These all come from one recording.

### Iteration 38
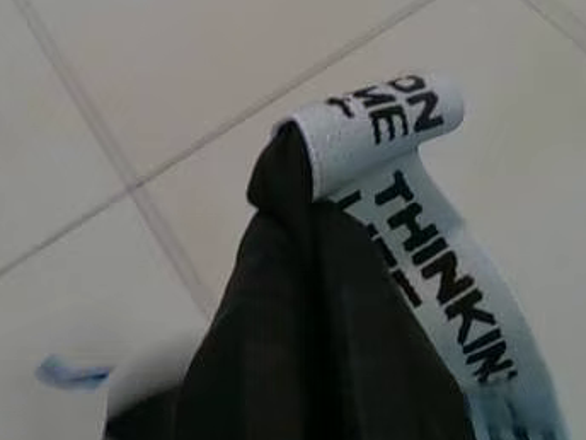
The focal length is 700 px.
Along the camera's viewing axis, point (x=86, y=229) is 85.2 cm out.
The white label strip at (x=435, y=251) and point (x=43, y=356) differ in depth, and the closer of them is the white label strip at (x=435, y=251).
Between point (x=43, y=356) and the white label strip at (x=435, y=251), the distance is 76.7 cm.
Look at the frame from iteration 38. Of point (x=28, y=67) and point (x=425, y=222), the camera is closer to point (x=425, y=222).

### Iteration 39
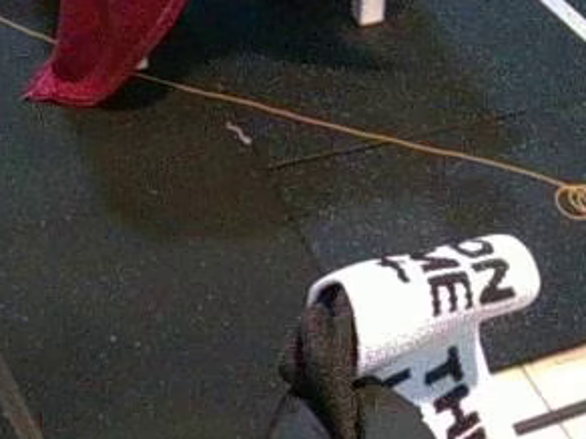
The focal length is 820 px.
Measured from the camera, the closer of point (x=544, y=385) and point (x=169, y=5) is point (x=544, y=385).
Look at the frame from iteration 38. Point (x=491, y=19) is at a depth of 87.3 cm.
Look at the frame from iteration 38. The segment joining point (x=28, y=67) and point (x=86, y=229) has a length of 28.0 cm.
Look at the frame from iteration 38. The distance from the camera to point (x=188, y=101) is 89.4 cm.
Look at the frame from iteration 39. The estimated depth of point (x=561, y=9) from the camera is 155.7 cm.
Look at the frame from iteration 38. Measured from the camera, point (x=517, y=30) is 86.3 cm away.
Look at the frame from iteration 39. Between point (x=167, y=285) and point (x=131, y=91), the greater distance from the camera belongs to point (x=131, y=91).
